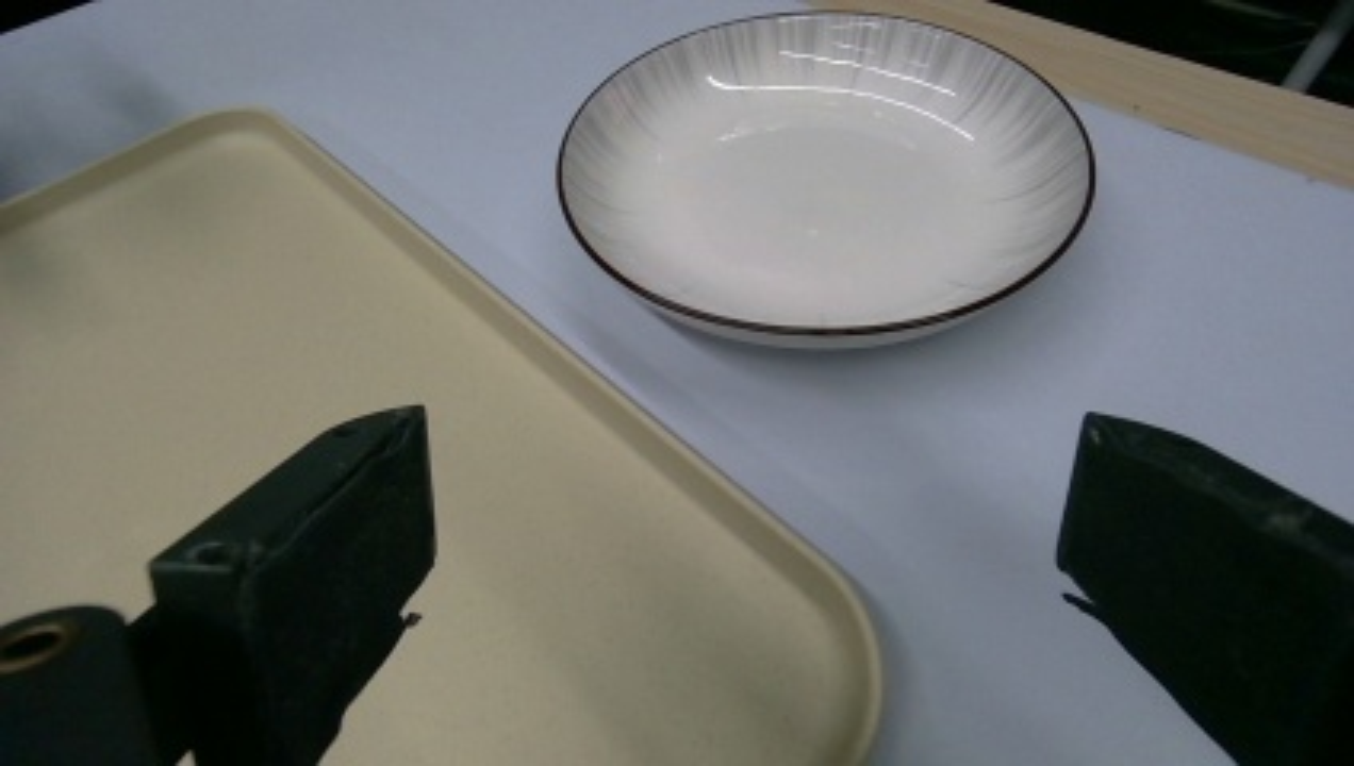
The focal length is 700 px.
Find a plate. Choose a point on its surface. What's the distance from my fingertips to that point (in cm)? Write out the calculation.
Where the fingertips would meet: at (730, 423), depth ≈ 11.2 cm
Plate: at (825, 173), depth ≈ 27.3 cm
Ahead = object depth − fingertip depth = 27.3 − 11.2 = 16.1 cm
Right of the fingertips ≈ 5.0 cm
Down from the fingertips ≈ -8.9 cm
Distance = √(ahead² + right² + down²) = √(16.1² + 5.0² + (-8.9)²) = 19.1 cm
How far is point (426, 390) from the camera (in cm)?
22.6
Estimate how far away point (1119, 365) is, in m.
0.21
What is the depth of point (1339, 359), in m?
0.21
